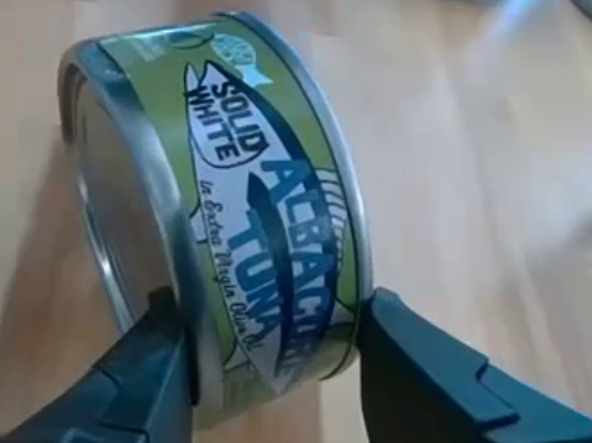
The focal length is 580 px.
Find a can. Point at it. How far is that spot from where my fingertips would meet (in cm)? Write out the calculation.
Where the fingertips would meet: at (284, 317), depth ≈ 10.9 cm
Can: at (222, 206), depth ≈ 8.7 cm
Forward = object depth − fingertip depth = 8.7 − 10.9 = -2.2 cm
Right of the fingertips ≈ -1.1 cm
Down from the fingertips ≈ -2.0 cm
Straight-line distance = √(forward² + right² + down²) = √((-2.2)² + (-1.1)² + (-2.0)²) = 3.2 cm
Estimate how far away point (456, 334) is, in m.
0.18
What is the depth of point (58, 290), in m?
0.16
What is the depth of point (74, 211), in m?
0.17
